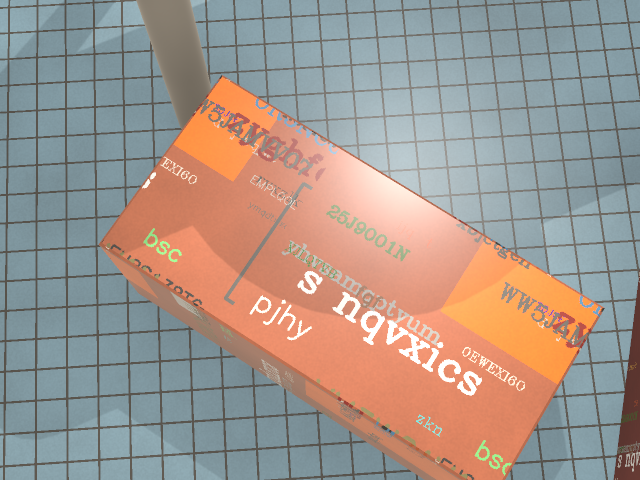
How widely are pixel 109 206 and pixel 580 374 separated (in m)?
0.180

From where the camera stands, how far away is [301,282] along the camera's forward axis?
0.290 meters

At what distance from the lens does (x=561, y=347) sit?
0.938 ft

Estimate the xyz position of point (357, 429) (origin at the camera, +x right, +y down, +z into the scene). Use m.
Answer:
(0.012, 0.062, 0.327)

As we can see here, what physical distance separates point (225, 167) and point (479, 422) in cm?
10.4

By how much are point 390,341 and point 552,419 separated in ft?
0.315

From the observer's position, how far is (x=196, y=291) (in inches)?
11.38

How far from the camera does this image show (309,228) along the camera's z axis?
0.294m

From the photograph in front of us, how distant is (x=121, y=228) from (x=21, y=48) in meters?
0.129

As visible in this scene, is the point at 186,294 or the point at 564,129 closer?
the point at 186,294

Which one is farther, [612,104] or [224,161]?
[612,104]

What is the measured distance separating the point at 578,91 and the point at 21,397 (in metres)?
0.234

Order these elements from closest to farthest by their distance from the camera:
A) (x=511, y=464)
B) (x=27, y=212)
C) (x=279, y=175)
(x=511, y=464)
(x=279, y=175)
(x=27, y=212)

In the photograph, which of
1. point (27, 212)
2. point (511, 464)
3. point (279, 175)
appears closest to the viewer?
point (511, 464)

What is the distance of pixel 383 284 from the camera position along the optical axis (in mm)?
290

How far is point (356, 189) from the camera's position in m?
0.297

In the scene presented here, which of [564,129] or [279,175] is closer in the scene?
[279,175]

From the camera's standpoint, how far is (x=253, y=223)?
294 mm

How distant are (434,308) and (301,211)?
1.89 inches

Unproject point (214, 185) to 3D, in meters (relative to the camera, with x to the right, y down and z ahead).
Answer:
(-0.031, -0.016, 0.297)

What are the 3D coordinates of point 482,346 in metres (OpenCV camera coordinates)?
(0.046, 0.030, 0.286)

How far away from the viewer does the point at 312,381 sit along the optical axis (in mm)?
283

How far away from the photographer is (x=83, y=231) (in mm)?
368
